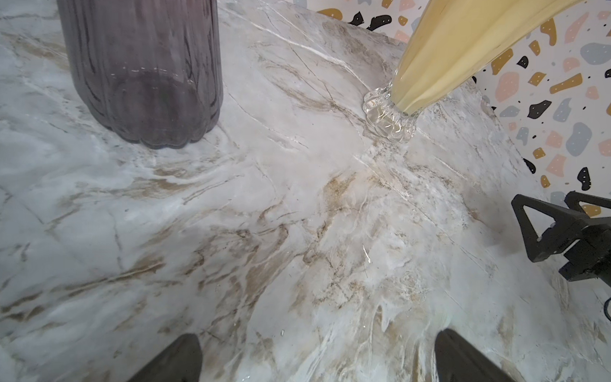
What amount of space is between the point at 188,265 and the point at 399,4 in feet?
1.91

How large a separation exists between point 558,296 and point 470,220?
18.1 centimetres

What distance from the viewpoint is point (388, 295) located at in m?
0.23

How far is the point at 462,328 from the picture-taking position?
250 millimetres

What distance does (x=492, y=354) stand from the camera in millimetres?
249

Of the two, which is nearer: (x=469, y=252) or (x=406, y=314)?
(x=406, y=314)

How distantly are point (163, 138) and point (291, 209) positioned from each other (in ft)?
0.39

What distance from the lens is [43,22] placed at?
0.23 metres

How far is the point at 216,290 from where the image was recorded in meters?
0.18

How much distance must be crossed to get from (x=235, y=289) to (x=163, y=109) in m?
0.14

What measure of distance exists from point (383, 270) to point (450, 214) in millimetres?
153

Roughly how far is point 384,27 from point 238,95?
418 millimetres

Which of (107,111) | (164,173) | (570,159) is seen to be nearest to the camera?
(107,111)

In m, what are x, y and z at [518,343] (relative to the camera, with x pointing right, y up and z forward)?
(0.255, -0.170, 0.271)

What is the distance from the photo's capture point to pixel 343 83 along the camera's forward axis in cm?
37.3

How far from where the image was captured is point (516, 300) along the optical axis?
0.993 feet

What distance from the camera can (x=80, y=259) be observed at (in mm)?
164

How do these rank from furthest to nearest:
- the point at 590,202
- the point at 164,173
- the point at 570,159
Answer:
the point at 570,159 → the point at 590,202 → the point at 164,173

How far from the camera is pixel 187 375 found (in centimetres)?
8.5

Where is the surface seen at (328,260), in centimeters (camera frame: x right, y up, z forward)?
(2.2, -6.2, 22.9)

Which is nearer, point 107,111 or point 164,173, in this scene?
point 107,111

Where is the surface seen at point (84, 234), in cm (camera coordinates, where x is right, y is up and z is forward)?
(-14.8, -2.8, 17.1)

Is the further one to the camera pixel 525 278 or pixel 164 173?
pixel 525 278
